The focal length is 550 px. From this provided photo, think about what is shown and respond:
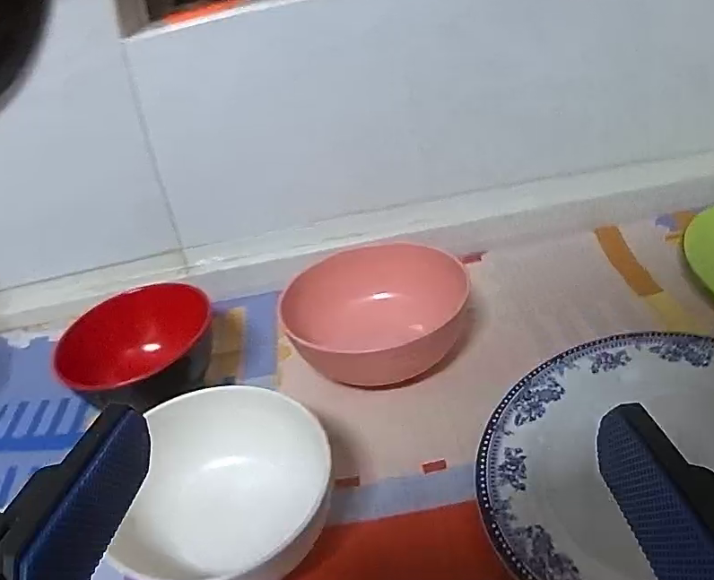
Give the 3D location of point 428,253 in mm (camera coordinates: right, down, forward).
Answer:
(51, -26, 392)

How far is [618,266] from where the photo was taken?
0.415m

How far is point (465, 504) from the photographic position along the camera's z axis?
10.57 inches

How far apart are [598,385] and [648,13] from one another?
0.317m

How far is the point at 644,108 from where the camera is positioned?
0.424 meters

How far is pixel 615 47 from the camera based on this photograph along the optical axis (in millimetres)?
394

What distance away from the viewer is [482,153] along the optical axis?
0.436m

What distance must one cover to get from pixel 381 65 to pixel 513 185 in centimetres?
15.3

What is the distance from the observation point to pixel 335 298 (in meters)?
0.403

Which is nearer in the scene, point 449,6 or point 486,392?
point 486,392

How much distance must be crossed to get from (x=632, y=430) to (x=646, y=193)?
426 mm

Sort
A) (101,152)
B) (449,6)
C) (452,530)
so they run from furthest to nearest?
(101,152) > (449,6) > (452,530)

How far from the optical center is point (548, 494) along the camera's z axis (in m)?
0.253

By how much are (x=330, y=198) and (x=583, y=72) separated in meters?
0.238

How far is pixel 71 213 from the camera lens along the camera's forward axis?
426 millimetres

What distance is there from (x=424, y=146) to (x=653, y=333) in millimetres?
227

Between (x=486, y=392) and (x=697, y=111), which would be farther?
(x=697, y=111)

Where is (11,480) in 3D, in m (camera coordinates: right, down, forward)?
(-0.247, 0.140, 0.322)

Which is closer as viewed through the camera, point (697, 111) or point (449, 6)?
point (449, 6)

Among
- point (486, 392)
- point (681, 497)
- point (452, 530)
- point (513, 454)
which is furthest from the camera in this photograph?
point (486, 392)

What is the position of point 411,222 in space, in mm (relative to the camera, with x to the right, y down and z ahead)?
(45, -56, 453)

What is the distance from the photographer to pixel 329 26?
37.2cm

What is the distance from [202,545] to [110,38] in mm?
353
